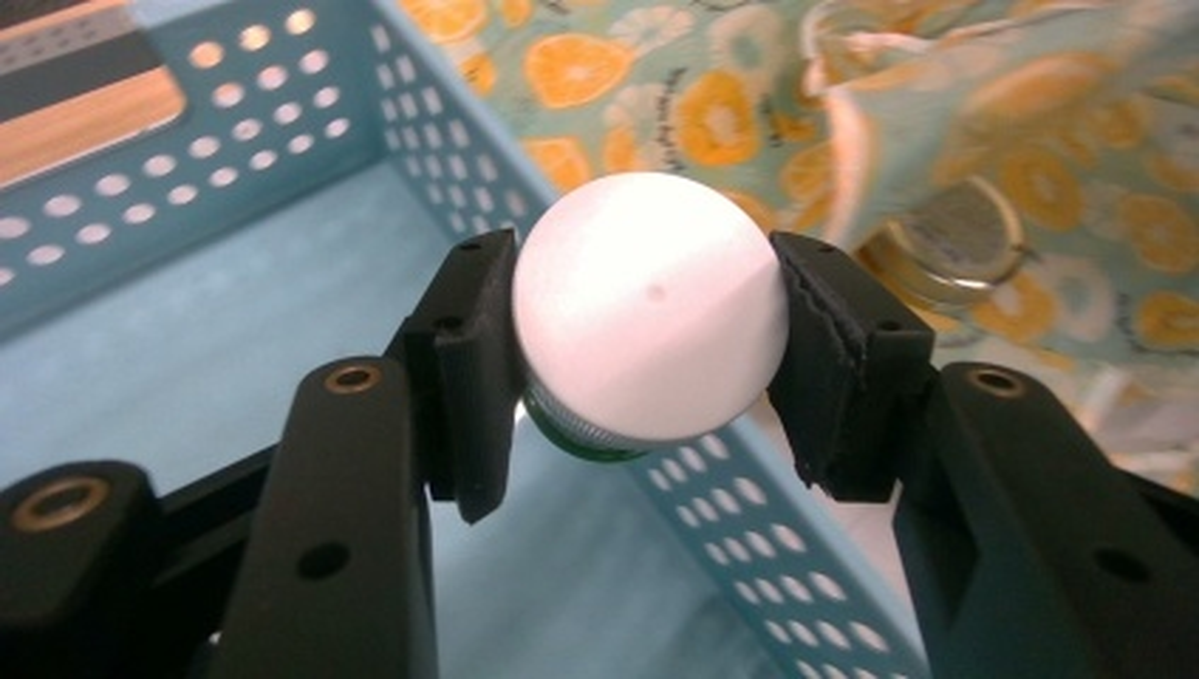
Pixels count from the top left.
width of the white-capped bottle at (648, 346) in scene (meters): 0.037
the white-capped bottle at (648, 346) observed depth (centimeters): 7.9
